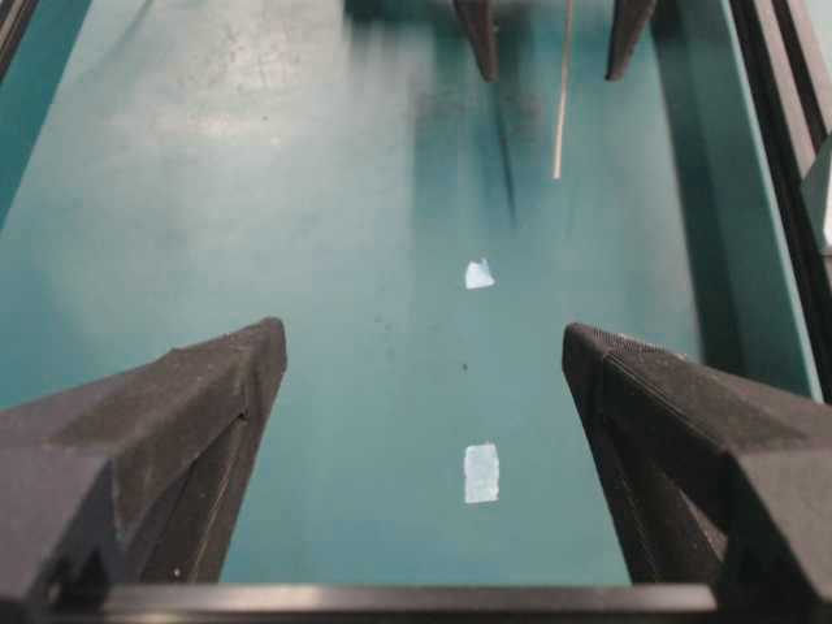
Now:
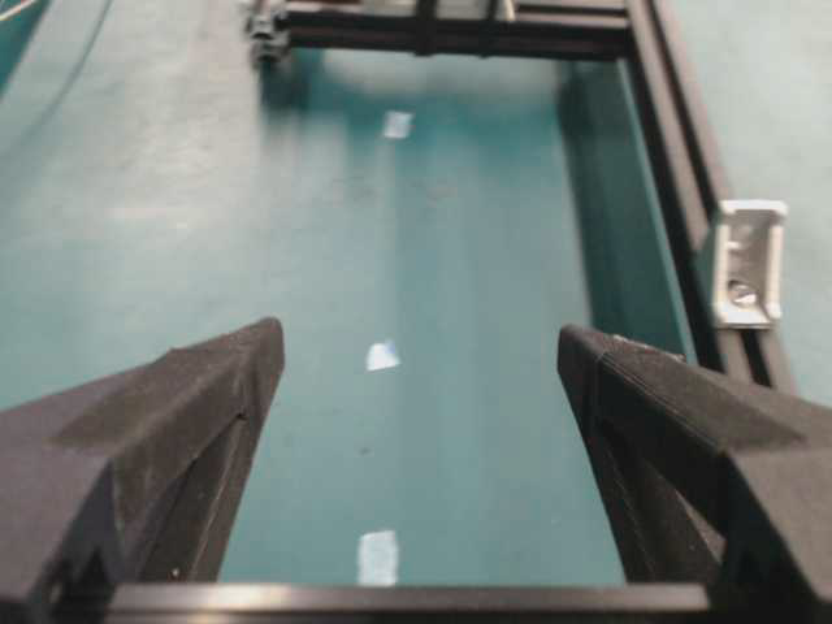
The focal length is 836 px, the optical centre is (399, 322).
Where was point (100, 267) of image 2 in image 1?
[197, 184]
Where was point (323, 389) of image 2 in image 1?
[419, 309]
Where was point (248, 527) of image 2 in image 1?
[354, 440]
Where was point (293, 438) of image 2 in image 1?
[392, 356]
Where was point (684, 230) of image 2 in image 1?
[788, 155]
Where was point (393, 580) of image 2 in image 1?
[493, 493]
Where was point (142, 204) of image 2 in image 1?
[233, 121]
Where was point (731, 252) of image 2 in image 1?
out of view
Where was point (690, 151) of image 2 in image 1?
[795, 70]
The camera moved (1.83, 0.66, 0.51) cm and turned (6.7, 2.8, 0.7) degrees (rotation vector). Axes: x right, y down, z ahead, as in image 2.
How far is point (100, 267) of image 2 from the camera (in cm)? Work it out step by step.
In image 1: (197, 184)
Lens distortion: small
Without the rotation = (197, 184) rotated by (-6.7, -2.8, -0.7) degrees = (155, 285)
Disparity in x = 155 - 100 = 55 px
Pixels from centre = 155 - 399 = -244 px
Depth = (focal length · move right - pixels from centre · move ahead) / disparity = (836 · 1.83 - (-244) · 0.51) / 55 = (1529.88 - (-124.44)) / 55 = 1654.32 / 55 = 30.1 cm
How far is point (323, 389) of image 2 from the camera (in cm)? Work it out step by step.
In image 1: (419, 309)
Lens distortion: small
Without the rotation = (419, 309) rotated by (-6.7, -2.8, -0.7) degrees = (379, 407)
Disparity in x = 379 - 323 = 56 px
Pixels from centre = 379 - 399 = -20 px
Depth = (focal length · move right - pixels from centre · move ahead) / disparity = (836 · 1.83 - (-20) · 0.51) / 56 = (1529.88 - (-10.2)) / 56 = 1540.08 / 56 = 27.5 cm
